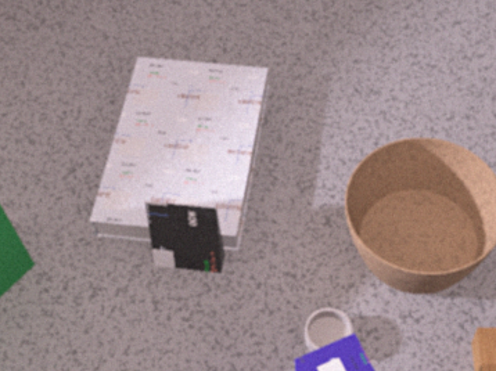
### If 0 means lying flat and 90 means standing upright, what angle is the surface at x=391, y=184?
around 73 deg

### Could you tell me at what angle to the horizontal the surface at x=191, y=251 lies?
around 77 deg

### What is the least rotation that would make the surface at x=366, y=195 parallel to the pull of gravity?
around 15 deg

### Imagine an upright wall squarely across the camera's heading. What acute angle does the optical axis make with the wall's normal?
around 57 deg

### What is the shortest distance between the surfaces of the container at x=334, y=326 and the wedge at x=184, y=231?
around 9.6cm

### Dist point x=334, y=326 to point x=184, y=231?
around 15.5cm

